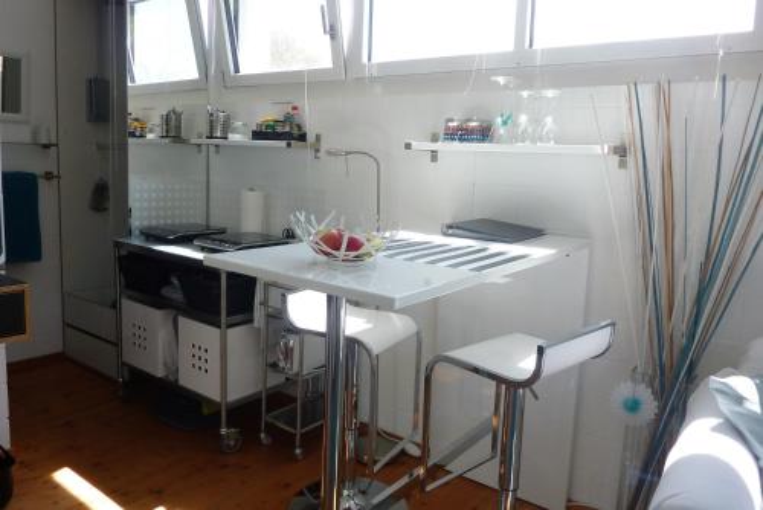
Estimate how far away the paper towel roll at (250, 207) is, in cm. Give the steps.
Endpoints: (252, 187), (251, 232)
Actual size ~ 21.6 cm
Size in the image = sqrt((252 - 251)**2 + (232 - 187)**2) = 45 px
Focal length ~ 650 px
Depth = focal length * actual size / size in the image = 650 * 21.6 / 45 = 312.0 cm
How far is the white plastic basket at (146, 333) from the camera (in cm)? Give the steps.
Endpoints: (123, 296), (174, 380)
Actual size ~ 45.1 cm
Size in the image = sqrt((174 - 123)**2 + (380 - 296)**2) = 98 px
Depth = focal length * actual size / size in the image = 650 * 45.1 / 98 = 299.1 cm
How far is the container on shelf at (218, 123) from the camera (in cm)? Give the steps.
Endpoints: (218, 109), (218, 139)
Actual size ~ 15.0 cm
Size in the image = 139 - 109 = 30 px
Depth = focal length * actual size / size in the image = 650 * 15.0 / 30 = 325.0 cm
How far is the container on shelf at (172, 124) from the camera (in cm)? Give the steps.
Endpoints: (174, 106), (174, 138)
Actual size ~ 16.7 cm
Size in the image = 138 - 106 = 32 px
Depth = focal length * actual size / size in the image = 650 * 16.7 / 32 = 339.2 cm
